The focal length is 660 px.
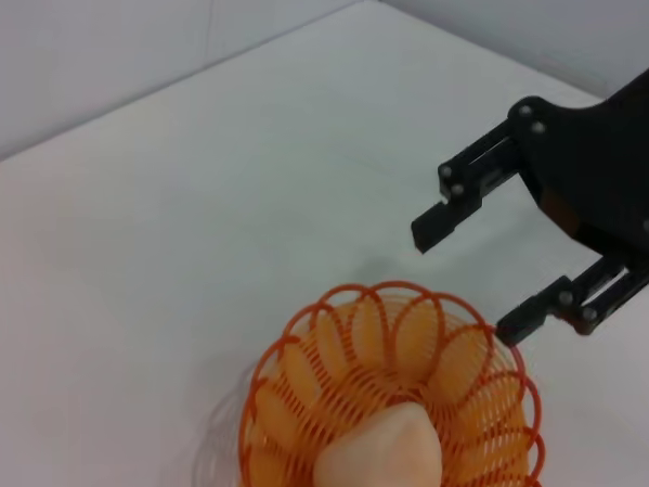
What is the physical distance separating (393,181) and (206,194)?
159 mm

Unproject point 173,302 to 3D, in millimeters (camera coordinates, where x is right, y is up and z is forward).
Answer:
(-87, -34, 381)

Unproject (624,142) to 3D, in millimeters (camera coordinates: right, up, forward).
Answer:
(107, 36, 237)

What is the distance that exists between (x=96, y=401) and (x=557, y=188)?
0.232 meters

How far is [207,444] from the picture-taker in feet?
1.054

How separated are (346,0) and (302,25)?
0.328ft

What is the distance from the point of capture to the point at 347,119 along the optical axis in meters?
0.592

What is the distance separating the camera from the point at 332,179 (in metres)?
0.515

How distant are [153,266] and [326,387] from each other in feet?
0.436

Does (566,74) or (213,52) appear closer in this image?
(213,52)

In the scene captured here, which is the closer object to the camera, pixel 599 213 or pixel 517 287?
pixel 599 213

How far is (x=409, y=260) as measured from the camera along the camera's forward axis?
0.465 metres

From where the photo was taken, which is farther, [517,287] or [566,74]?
[566,74]

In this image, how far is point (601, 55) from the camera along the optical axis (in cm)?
78.2

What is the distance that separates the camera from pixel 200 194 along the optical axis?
46.0cm

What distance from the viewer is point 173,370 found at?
0.347 meters

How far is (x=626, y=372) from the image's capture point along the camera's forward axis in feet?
1.437

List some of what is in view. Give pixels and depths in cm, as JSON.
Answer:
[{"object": "basket", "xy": [308, 358], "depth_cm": 33.8}, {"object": "pastry", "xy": [378, 458], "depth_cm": 27.8}]
